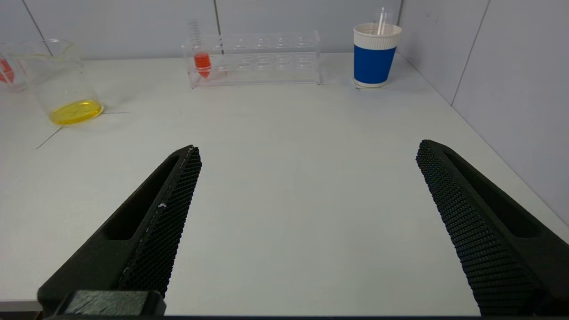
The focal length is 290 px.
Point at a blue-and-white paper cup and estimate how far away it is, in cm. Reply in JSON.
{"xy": [374, 46], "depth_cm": 45.3}
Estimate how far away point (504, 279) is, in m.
0.073
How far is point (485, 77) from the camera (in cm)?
36.6
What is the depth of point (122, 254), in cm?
7.2
